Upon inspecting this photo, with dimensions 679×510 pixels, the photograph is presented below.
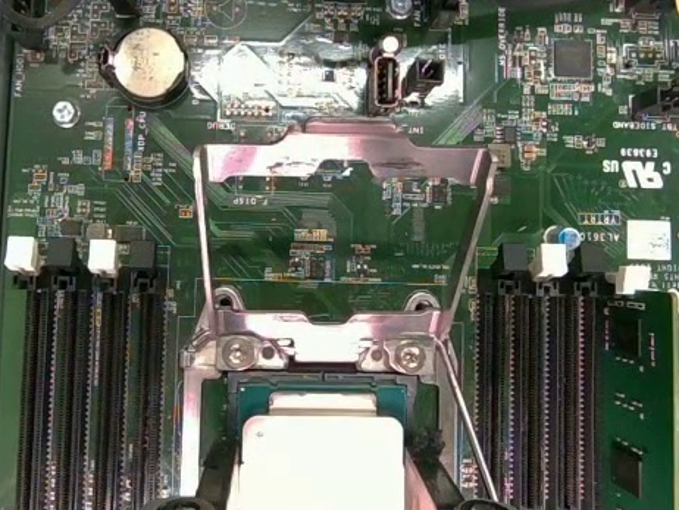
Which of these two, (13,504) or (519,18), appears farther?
(519,18)

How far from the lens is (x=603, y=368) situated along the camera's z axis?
16.7cm

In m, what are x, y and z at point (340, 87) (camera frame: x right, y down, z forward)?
(0.000, -0.049, 0.167)

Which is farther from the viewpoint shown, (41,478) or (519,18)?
(519,18)

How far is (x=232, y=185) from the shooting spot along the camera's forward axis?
16.0 centimetres

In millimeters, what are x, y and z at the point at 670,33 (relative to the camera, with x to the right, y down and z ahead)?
(99, -67, 179)

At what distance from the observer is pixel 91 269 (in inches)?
5.53

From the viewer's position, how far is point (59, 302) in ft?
0.501

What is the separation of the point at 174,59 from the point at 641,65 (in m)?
0.137

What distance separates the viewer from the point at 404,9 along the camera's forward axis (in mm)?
169

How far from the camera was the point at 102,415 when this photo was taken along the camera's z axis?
0.156m

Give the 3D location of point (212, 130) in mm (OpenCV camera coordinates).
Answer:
(-36, -36, 163)

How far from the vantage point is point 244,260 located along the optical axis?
0.535ft

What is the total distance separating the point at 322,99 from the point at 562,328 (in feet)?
0.306

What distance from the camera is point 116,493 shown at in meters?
0.156

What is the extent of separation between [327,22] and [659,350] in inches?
4.81

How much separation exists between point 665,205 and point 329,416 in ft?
0.379

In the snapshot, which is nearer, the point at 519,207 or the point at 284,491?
the point at 284,491

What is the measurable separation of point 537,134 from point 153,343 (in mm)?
125

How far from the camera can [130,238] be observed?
15.9 centimetres
